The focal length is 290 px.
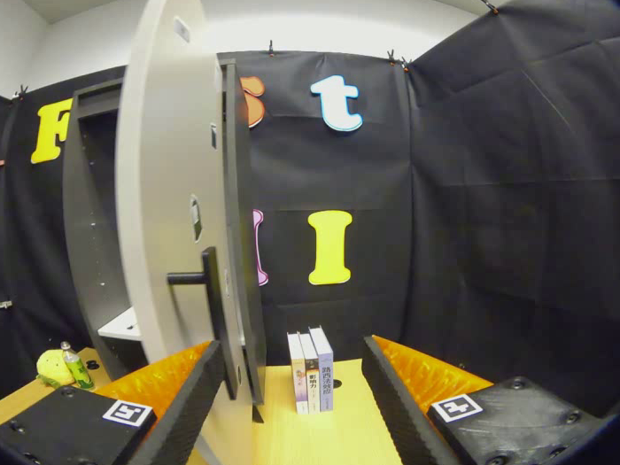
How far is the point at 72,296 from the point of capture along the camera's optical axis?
0.852 m

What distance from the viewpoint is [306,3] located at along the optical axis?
95.2 cm

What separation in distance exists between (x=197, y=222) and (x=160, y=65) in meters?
0.183

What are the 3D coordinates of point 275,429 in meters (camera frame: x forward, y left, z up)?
(0.567, 0.078, -0.572)

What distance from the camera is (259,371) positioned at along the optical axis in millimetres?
560

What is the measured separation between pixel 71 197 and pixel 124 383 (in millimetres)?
602

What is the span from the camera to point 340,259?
3.537 ft

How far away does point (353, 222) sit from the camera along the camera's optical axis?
1076mm

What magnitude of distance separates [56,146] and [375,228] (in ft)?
4.482

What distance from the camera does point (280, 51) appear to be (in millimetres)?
962

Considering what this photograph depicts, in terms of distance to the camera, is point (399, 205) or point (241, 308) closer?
point (241, 308)

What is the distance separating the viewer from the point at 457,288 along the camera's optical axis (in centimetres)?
93.5

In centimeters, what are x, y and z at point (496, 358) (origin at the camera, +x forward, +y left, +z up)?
(73.3, -62.7, -48.6)

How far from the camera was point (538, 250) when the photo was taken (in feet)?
2.063

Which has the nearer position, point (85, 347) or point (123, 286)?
point (123, 286)

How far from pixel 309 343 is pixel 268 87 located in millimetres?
1003

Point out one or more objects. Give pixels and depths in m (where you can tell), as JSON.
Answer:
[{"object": "small green bottle", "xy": [77, 368], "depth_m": 0.576}, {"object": "cabinet door", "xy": [172, 191]}, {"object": "pale shelf", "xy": [123, 324], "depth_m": 0.558}, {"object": "dark handle", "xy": [194, 280]}]

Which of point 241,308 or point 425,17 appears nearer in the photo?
point 241,308
